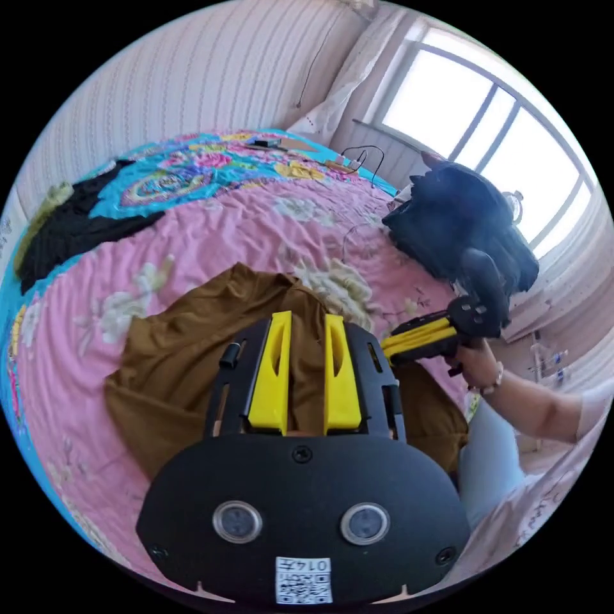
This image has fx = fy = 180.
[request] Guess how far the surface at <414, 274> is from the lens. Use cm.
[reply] 49.4 cm
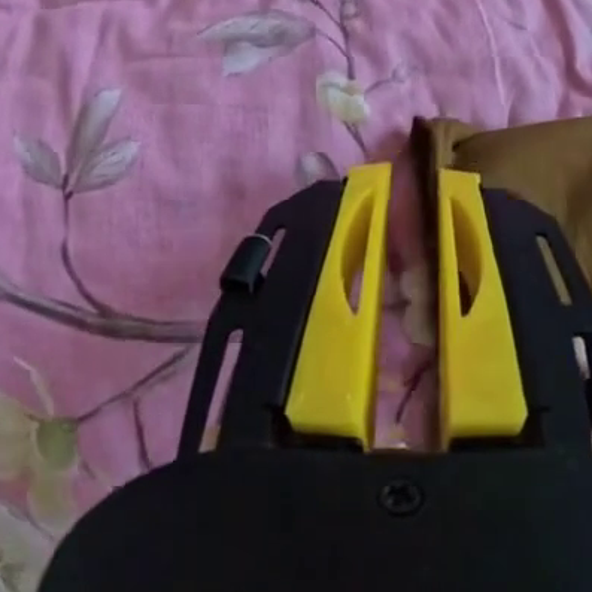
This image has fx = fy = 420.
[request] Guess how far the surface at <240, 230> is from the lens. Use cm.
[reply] 20.3 cm
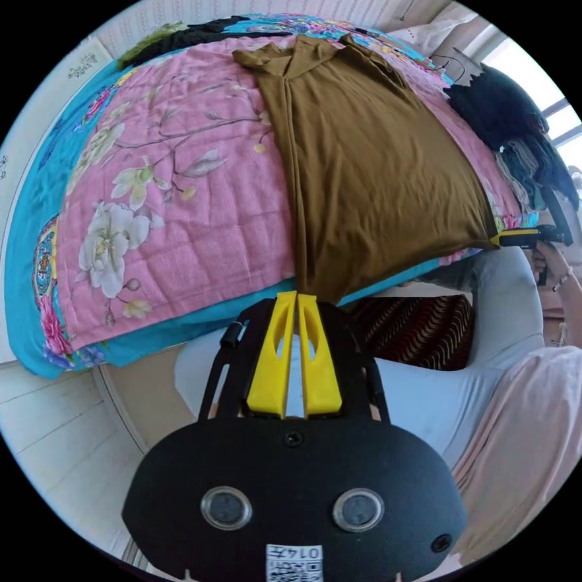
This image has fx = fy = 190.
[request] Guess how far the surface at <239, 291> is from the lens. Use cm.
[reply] 22.6 cm
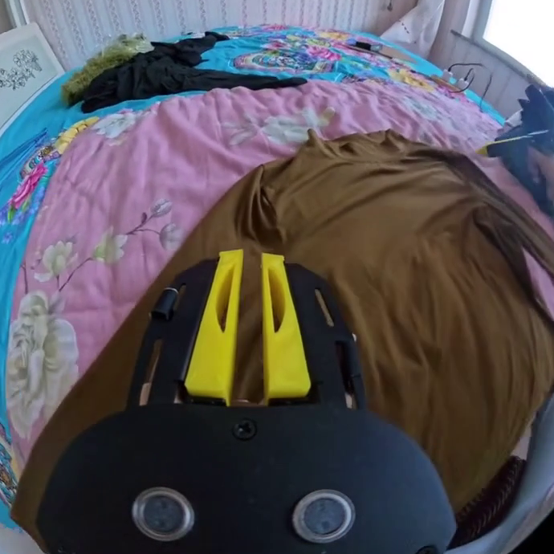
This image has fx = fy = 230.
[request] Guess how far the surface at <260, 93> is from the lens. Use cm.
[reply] 42.3 cm
